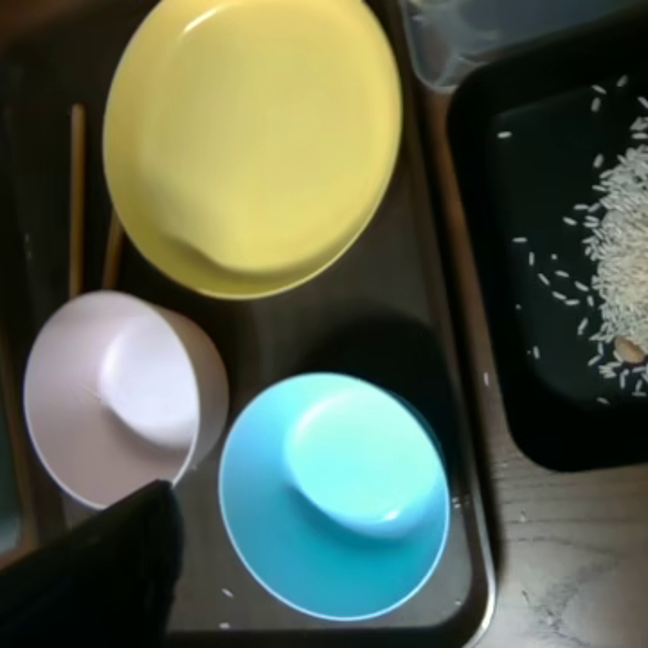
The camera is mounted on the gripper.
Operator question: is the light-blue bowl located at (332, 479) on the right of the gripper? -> No
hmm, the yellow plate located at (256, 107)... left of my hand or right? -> Left
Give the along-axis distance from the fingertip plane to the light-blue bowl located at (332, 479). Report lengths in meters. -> About 0.190 m
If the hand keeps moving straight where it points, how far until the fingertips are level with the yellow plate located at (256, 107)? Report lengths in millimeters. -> About 284 mm
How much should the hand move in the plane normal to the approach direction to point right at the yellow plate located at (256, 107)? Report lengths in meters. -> Left 0.092 m, up 0.044 m
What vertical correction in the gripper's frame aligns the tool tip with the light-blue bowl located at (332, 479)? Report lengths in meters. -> Down 0.146 m
